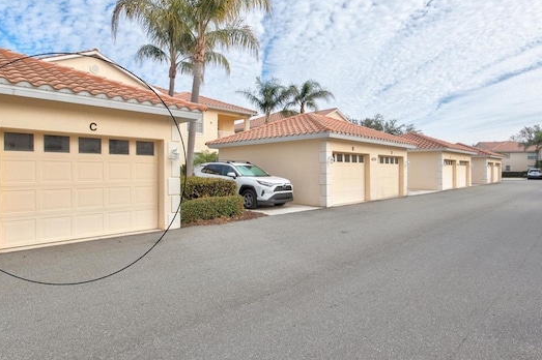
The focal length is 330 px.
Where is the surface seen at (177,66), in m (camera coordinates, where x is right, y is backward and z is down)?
(-4.35, -15.00, -5.29)

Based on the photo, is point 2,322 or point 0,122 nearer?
point 2,322

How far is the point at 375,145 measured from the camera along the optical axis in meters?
16.3

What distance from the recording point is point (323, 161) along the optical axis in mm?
12847

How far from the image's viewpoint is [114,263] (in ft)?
17.3

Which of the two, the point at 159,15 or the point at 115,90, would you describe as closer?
the point at 115,90

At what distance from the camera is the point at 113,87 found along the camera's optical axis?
7.41 m

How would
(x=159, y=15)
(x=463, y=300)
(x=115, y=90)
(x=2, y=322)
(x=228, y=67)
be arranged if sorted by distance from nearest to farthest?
(x=2, y=322) < (x=463, y=300) < (x=115, y=90) < (x=159, y=15) < (x=228, y=67)

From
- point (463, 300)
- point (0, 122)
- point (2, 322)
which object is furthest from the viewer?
point (0, 122)

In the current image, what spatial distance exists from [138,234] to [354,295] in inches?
205

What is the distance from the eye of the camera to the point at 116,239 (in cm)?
688

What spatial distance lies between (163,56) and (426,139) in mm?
19679

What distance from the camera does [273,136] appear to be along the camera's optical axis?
14.0 meters

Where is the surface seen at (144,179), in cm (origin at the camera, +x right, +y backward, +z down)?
(-300, -771, -2)

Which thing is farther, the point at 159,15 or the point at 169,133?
the point at 159,15

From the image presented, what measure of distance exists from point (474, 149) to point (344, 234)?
28.9 meters

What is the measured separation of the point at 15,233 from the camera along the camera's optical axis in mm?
5963

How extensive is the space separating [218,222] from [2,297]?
18.1 feet

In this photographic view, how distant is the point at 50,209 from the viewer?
6305 mm

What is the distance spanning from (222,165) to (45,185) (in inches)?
270

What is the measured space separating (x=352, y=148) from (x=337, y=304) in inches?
453

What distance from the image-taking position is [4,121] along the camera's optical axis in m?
5.69

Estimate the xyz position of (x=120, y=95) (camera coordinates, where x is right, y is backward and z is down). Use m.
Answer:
(-3.18, -6.79, -1.79)
